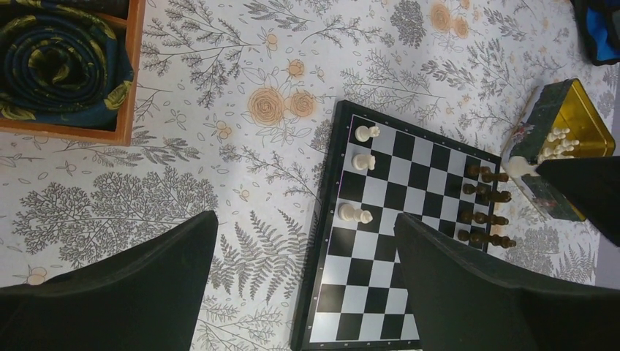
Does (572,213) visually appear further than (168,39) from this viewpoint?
Yes

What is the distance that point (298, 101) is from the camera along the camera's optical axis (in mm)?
343

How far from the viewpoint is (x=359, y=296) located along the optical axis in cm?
36.3

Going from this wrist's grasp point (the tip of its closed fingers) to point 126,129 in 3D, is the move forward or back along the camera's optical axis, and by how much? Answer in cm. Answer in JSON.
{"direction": "forward", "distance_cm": 8.4}

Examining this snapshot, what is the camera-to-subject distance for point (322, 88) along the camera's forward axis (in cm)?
35.5

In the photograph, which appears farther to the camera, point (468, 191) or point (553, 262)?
point (553, 262)

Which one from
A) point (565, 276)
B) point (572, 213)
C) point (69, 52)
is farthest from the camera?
point (565, 276)

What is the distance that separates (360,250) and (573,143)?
46.7 centimetres

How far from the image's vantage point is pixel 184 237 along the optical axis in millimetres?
108

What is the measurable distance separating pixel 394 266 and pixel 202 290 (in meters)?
0.30

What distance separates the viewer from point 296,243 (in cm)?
34.6

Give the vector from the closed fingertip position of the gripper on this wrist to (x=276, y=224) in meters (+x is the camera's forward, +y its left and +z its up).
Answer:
(0.186, 0.035, -0.030)

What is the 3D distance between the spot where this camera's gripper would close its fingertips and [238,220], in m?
0.18

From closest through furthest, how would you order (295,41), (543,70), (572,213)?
1. (295,41)
2. (572,213)
3. (543,70)

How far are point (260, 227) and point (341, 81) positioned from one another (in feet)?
0.62

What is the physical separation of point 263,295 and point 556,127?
0.57 metres

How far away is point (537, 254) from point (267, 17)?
1.878 feet

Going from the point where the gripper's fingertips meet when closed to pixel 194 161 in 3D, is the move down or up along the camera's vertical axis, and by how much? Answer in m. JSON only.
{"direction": "up", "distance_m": 0.036}

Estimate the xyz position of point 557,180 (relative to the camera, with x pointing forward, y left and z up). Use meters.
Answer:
(0.246, -0.194, -0.002)

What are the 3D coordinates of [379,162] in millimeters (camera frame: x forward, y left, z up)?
(370, -79, 19)

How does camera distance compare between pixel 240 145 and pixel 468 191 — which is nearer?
pixel 240 145

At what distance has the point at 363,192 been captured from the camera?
362 millimetres

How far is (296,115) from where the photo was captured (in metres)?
0.34

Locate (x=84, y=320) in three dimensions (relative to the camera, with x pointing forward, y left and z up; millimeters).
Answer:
(60, 44, -28)

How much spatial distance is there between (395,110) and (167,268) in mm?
358

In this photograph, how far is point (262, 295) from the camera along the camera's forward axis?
33.0cm

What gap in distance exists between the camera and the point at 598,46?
0.56 meters
